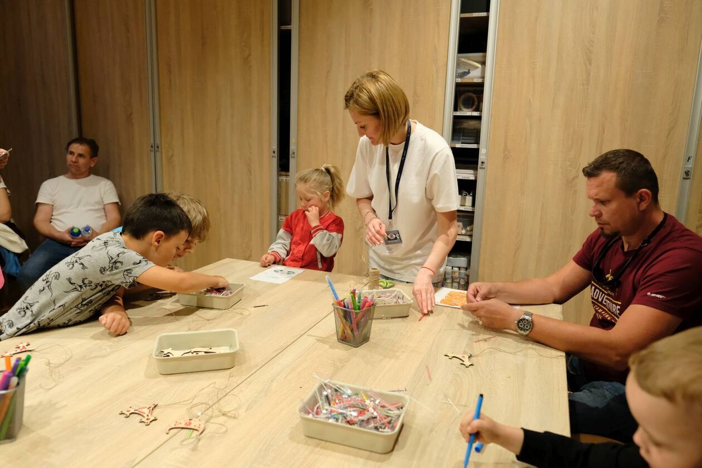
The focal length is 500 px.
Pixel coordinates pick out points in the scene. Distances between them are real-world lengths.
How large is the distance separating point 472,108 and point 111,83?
115 inches

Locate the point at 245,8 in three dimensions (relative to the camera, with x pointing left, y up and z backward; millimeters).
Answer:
(764, 1640, -3617)

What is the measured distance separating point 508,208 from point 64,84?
147 inches

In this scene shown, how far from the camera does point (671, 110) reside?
112 inches

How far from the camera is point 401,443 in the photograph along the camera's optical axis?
1.03 m

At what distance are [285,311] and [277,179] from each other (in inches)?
84.0

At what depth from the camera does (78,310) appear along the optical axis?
5.28 feet

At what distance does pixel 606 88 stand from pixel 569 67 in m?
0.25

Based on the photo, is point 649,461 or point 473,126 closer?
point 649,461

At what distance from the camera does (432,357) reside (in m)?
1.44

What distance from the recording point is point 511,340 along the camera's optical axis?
5.18 ft

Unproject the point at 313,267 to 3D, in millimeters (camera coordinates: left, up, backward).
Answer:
(198, -175, -2623)

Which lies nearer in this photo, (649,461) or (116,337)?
(649,461)

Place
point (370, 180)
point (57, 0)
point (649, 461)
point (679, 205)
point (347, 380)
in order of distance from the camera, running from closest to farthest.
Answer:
point (649, 461), point (347, 380), point (370, 180), point (679, 205), point (57, 0)

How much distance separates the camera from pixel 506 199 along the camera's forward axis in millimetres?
3213

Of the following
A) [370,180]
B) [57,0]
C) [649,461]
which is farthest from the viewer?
[57,0]

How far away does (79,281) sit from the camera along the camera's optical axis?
1.60m

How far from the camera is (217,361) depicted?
1.32 meters

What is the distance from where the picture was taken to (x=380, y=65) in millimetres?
3336

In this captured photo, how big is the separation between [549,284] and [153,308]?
1.52 m

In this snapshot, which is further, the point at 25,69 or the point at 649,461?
the point at 25,69

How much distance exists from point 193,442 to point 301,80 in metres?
2.96

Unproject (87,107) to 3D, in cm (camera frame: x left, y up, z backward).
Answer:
(223, 107, -421)
